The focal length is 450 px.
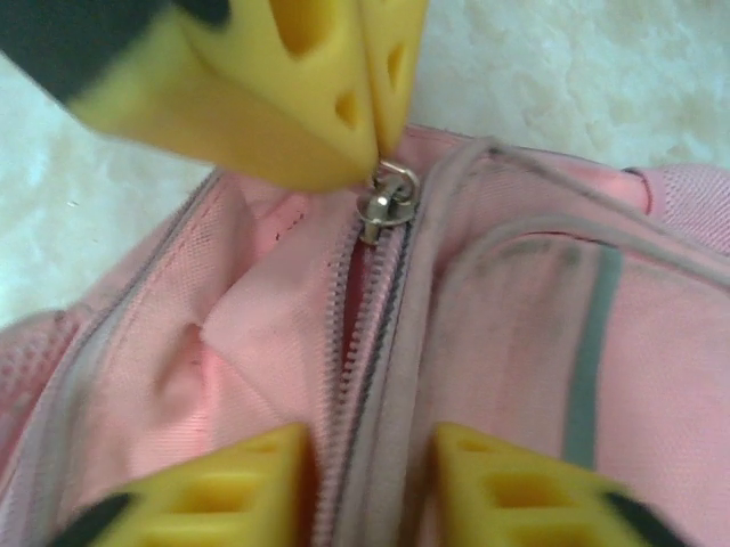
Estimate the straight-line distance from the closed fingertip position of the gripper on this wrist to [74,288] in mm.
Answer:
130

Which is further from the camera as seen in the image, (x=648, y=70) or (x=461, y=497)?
(x=648, y=70)

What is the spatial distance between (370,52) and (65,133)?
16.5 cm

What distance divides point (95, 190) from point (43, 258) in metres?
0.031

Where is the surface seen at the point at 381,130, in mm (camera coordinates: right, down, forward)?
(3, -23, 70)

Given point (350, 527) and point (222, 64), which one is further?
point (350, 527)

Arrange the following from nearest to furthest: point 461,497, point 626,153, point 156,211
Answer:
1. point 461,497
2. point 156,211
3. point 626,153

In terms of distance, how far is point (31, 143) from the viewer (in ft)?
0.554

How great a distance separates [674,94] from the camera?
0.300 metres

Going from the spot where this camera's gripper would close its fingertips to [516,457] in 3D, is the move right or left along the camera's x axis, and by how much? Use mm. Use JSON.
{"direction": "right", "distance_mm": 25}

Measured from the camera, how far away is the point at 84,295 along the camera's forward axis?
16.2 centimetres

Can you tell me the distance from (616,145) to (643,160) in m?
0.021

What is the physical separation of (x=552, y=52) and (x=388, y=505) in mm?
288

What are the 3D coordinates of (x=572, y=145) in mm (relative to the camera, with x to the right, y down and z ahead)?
(120, -77, 258)

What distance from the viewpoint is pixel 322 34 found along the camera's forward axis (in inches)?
2.12

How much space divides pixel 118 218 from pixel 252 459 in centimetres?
13.6

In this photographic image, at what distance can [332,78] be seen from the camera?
2.17 inches

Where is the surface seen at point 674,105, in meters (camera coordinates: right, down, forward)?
(0.207, -0.116, 0.297)

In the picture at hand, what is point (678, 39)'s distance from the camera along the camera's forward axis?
317mm

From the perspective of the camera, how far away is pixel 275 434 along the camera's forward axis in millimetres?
84

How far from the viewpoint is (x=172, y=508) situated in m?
0.061

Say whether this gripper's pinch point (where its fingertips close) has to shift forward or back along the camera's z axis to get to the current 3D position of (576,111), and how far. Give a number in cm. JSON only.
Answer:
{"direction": "forward", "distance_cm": 17.3}

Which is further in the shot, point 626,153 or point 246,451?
point 626,153

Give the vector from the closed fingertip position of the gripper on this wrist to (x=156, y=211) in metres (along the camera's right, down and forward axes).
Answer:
(-0.083, -0.062, 0.084)

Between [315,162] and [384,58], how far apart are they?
0.72 inches

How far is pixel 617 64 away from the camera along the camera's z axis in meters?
0.289

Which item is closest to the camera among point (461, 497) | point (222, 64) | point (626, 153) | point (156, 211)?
point (222, 64)
